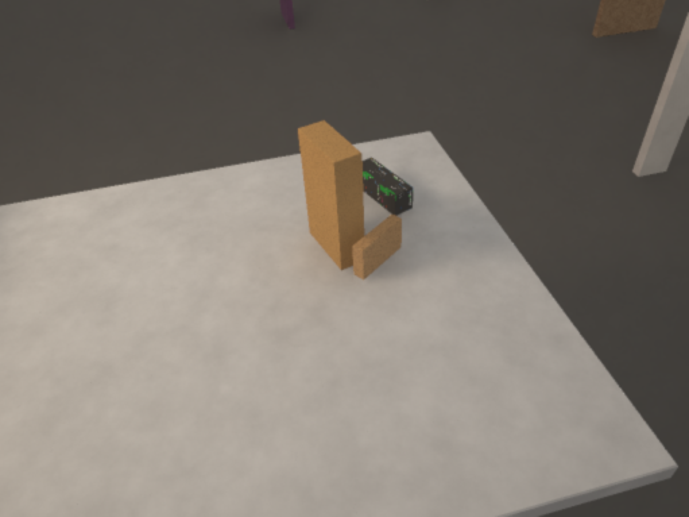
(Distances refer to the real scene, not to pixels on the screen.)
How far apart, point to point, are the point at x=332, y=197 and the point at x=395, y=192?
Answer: approximately 19 centimeters
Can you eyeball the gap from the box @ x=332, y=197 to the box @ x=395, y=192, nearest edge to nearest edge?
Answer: approximately 10 centimeters
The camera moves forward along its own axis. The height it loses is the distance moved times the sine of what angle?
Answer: approximately 42 degrees
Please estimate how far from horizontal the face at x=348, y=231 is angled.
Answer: approximately 90 degrees
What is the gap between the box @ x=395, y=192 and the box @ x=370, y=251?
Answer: approximately 7 centimeters
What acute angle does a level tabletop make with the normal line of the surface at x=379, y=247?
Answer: approximately 1 degree
